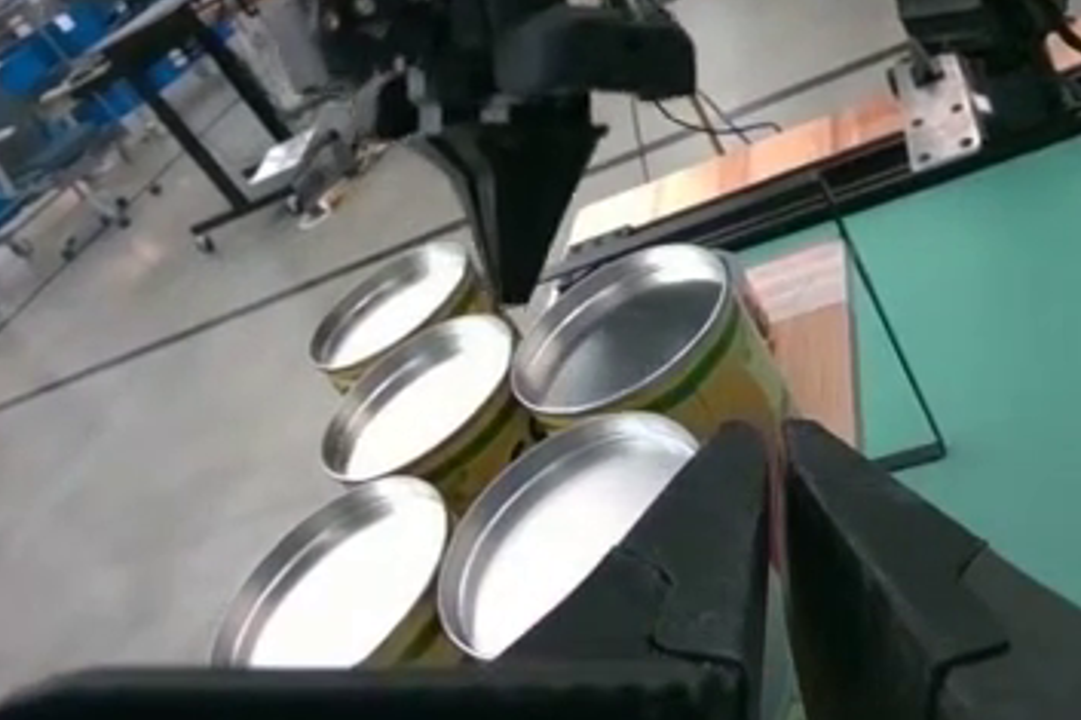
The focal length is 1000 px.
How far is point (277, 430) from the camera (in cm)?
278.2
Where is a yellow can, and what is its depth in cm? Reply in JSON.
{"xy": [430, 421], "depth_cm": 28.5}
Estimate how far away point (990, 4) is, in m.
0.613
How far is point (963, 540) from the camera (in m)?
0.076
